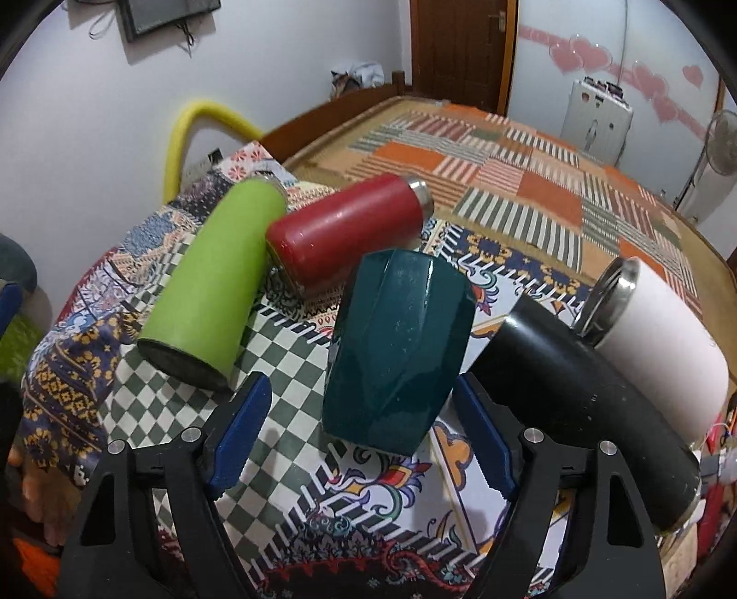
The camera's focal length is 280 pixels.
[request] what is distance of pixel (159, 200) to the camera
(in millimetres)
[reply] 888
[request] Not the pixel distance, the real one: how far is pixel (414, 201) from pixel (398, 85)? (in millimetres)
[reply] 1203
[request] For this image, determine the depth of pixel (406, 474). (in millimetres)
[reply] 136
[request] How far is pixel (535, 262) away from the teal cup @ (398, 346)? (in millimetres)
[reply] 183
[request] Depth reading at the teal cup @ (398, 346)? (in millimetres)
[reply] 114
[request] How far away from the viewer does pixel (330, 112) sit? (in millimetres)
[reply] 749
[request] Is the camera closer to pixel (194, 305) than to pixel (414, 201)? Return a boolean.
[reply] true
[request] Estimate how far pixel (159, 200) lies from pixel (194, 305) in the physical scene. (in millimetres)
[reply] 1122
